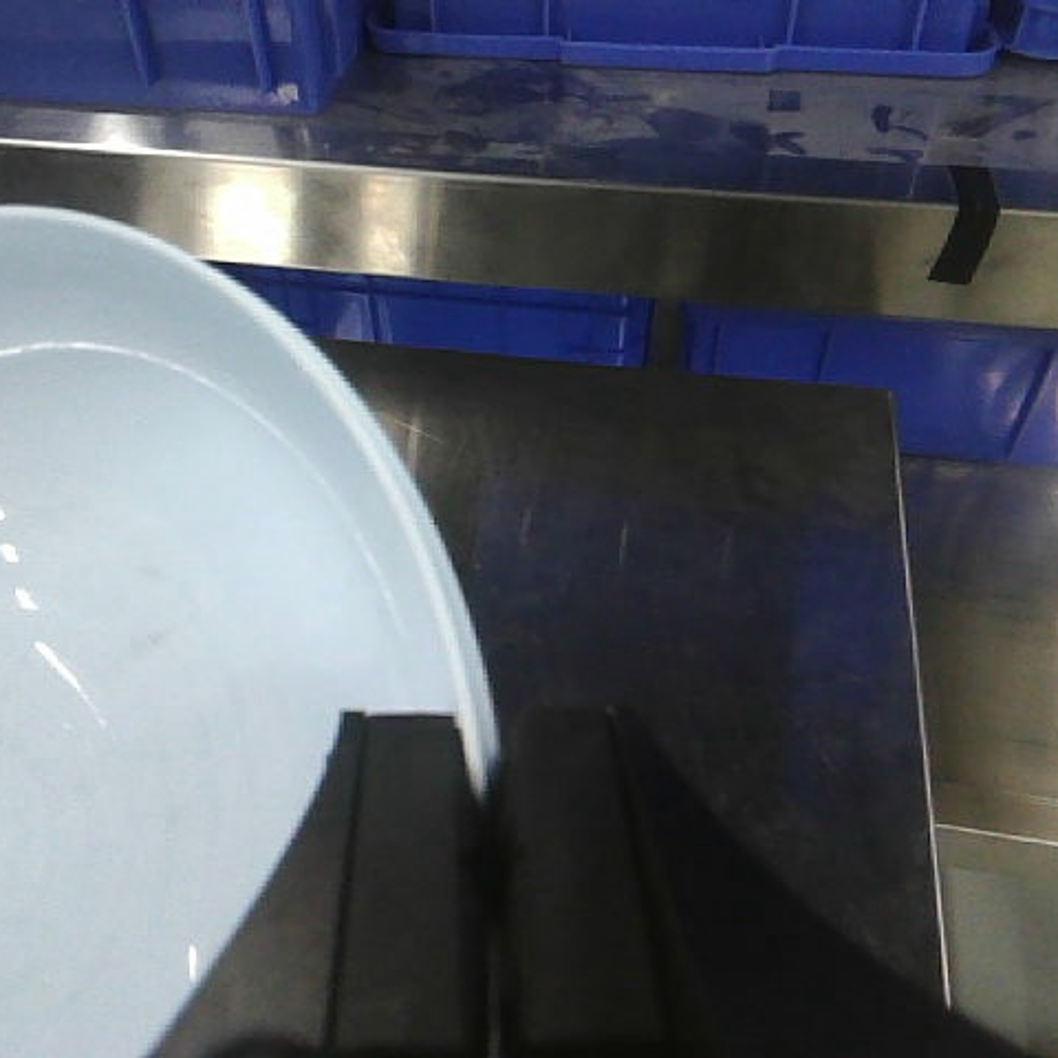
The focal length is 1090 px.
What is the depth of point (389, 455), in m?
0.130
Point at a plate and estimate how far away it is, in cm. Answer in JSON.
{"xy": [42, 662], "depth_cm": 17.1}
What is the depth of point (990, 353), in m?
0.998
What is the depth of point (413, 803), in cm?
9.7
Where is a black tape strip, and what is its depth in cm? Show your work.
Pixel: (964, 221)
Edges: (956, 283), (980, 169)
Span in pixels = √((980 - 956)² + (283 - 169)²) = 116 px
Physical span ≈ 5.6 cm
Distance from the camera = focal length · physical span / span in pixels = 1090 · 5.6 / 116 = 52.6 cm
